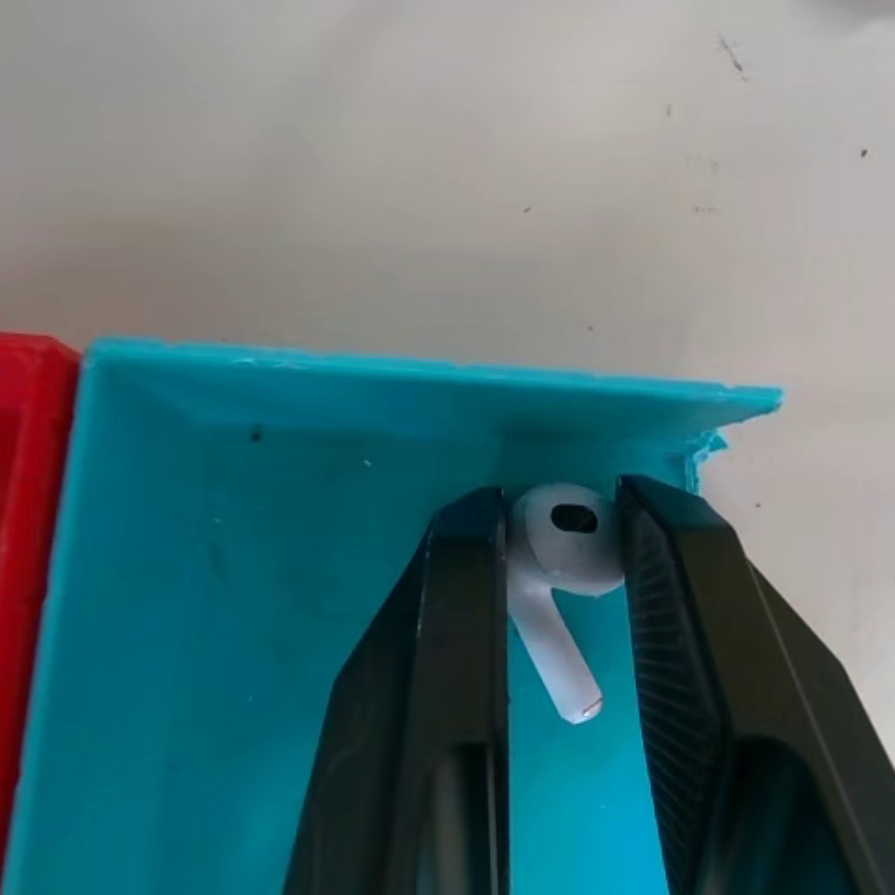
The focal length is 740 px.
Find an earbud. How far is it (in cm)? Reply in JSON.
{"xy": [565, 550], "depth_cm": 9.4}
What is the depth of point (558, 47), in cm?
12.6
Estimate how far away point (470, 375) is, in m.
0.076
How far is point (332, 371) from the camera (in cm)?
7.4
